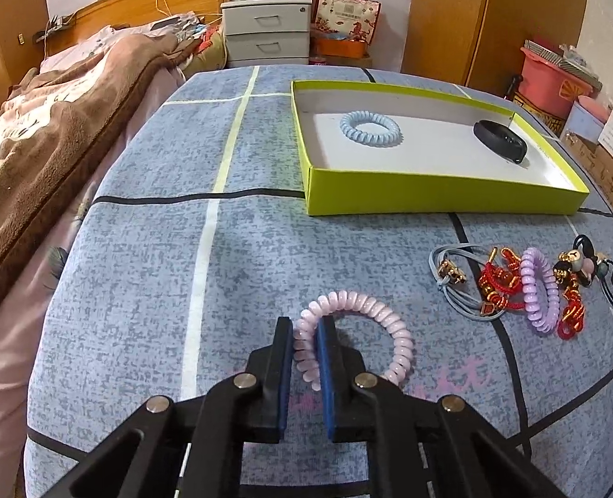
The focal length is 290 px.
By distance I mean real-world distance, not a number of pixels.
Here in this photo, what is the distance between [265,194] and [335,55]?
1.525 meters

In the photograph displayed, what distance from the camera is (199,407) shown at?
0.208ft

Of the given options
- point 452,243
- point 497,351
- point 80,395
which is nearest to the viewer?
point 80,395

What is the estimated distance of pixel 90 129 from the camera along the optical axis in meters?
0.395

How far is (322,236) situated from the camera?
6.24 inches

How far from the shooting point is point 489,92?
2.819ft

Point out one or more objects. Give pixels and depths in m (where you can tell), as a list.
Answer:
- light-blue spiral tie [371, 128]
- pink spiral hair tie [382, 322]
- bed [7, 141]
- black wristband [500, 141]: 0.224 m
- lime-green tray [438, 199]: 0.162 m

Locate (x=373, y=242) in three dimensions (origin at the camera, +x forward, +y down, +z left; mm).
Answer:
(158, -4, -38)

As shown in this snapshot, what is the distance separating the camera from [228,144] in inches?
8.40

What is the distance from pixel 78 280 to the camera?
12.8cm

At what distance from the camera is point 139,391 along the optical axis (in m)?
0.100

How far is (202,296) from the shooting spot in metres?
0.131

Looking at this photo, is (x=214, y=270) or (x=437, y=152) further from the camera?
(x=437, y=152)

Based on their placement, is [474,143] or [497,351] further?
[474,143]

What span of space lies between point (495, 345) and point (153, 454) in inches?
5.99

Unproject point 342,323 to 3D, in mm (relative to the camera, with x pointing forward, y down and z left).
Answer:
(130, 35, -17)

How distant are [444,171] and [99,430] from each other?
280mm

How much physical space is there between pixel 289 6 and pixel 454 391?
1359 millimetres
